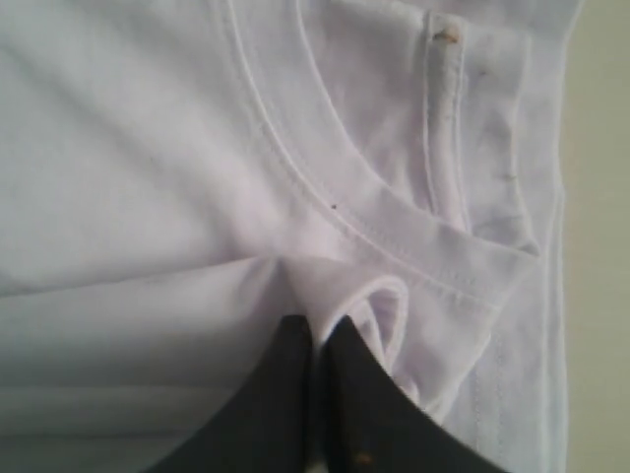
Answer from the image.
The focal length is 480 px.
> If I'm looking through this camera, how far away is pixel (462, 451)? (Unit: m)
0.065 m
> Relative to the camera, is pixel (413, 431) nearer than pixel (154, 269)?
Yes
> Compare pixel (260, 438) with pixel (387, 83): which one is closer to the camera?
Pixel (260, 438)
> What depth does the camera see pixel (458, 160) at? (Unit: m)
0.149 m
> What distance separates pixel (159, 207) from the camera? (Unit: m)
0.130 m
